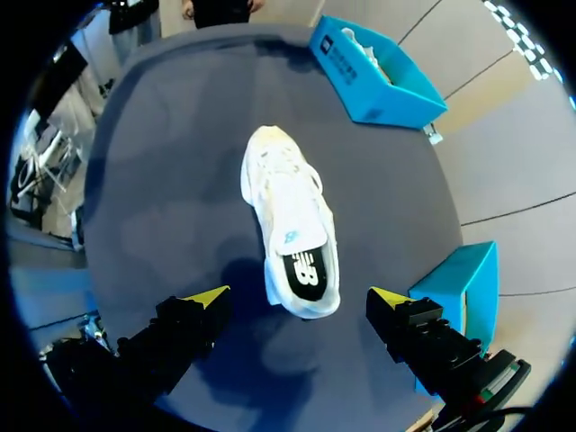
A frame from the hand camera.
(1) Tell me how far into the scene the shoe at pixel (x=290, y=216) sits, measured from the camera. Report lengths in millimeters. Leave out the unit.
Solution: 209
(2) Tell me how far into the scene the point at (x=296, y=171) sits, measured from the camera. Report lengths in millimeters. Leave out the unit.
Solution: 229
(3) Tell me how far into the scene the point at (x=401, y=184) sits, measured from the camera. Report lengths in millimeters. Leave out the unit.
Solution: 404
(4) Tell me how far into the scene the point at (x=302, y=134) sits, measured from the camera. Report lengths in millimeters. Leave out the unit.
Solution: 348
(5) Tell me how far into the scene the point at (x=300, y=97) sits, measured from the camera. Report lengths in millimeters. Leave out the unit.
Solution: 368
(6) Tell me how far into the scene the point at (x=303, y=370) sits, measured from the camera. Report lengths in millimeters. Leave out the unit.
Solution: 265
